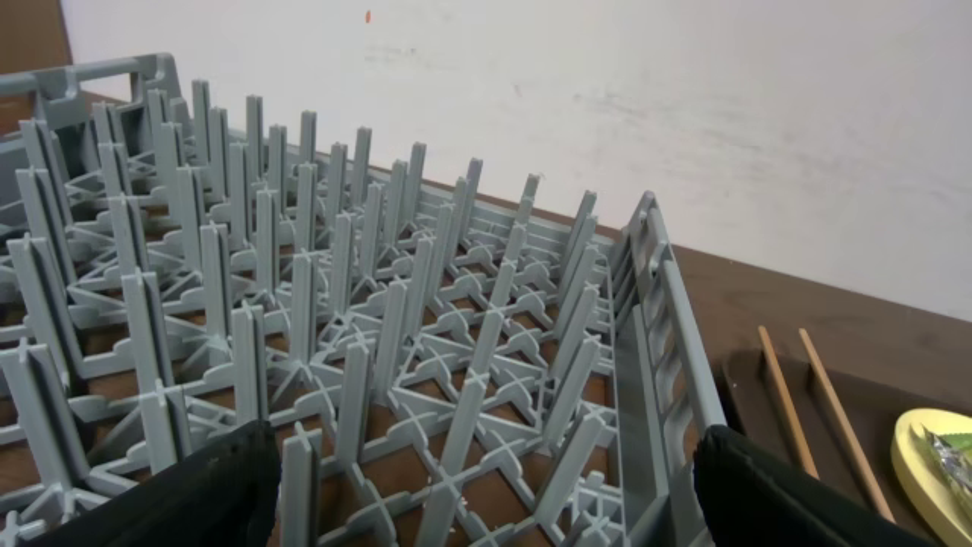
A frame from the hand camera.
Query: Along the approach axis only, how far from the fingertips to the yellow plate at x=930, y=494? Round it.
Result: Approx. 16 centimeters.
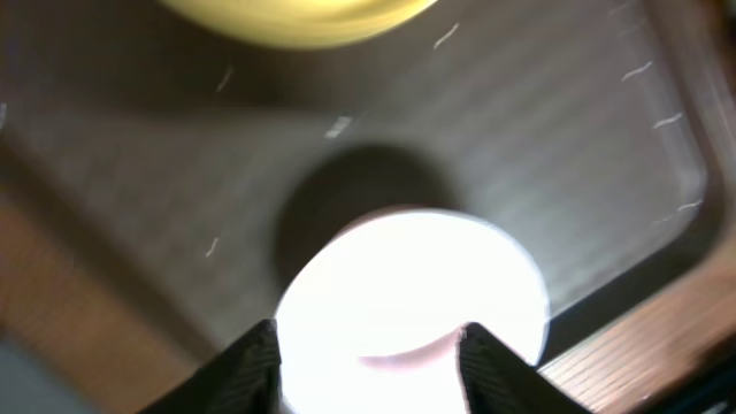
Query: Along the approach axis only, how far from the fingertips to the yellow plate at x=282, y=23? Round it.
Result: Approx. 10 centimeters.
